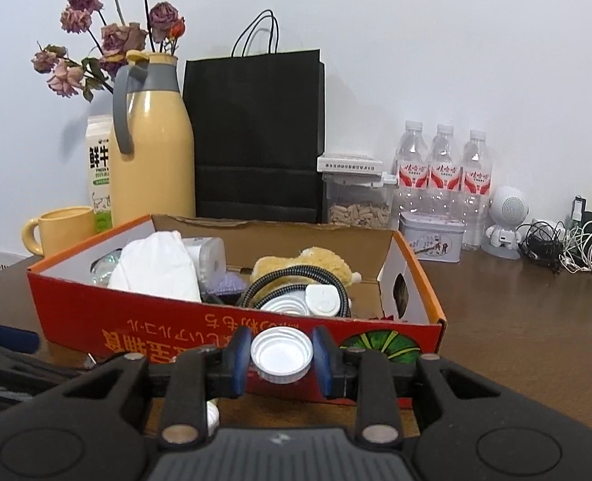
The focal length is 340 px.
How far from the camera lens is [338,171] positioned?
49.2cm

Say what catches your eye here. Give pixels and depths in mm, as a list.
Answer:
- box [171,326]: 209 mm
- black paper bag [256,134]: 548 mm
- white bottle cap [281,356]: 122 mm
- tin [432,241]: 513 mm

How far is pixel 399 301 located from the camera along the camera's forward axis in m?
0.301

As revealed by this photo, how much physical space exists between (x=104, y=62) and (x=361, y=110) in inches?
18.80

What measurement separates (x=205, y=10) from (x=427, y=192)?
59.4 centimetres

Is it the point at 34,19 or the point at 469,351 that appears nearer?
the point at 469,351

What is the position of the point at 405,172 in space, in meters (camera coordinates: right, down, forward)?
(0.194, -0.120, 0.575)

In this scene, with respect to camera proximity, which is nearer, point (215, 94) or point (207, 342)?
point (207, 342)

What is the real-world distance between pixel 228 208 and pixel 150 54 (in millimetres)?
294

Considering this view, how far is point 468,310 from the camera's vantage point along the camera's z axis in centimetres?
35.5

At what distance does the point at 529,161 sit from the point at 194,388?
73.4cm

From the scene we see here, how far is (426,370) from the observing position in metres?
0.081

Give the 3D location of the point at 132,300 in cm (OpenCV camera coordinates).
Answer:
(-10.9, 4.0, 20.7)

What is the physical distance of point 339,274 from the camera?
0.325 metres

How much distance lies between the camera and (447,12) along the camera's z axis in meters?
0.517

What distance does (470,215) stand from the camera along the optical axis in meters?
0.572

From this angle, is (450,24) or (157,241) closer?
(157,241)

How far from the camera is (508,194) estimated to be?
21.26 inches
